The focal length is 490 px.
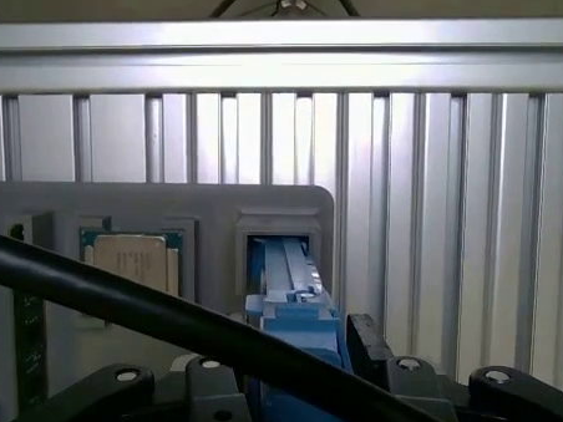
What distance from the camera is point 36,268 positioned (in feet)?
0.22

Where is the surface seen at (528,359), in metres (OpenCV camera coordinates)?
(0.135, 0.081, 0.273)

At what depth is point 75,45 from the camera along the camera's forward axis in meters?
0.25

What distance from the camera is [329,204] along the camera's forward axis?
260mm

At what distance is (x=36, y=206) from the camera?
0.26 meters

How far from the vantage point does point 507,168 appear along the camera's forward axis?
0.26 metres

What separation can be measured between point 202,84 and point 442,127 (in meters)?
0.13

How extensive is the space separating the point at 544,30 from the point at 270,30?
5.57 inches

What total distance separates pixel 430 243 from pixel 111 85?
0.19 m

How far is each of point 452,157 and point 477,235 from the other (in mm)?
44

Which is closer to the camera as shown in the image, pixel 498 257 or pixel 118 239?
pixel 118 239

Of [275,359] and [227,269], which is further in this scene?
[227,269]

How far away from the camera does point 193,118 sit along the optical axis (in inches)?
10.21

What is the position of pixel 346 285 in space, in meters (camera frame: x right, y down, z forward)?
(0.035, 0.040, 0.268)

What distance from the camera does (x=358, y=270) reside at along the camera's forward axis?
0.27 m

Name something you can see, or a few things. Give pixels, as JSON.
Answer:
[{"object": "black cable", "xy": [50, 270]}]

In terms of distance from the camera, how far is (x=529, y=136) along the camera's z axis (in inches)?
10.35

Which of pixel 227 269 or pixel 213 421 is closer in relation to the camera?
pixel 213 421
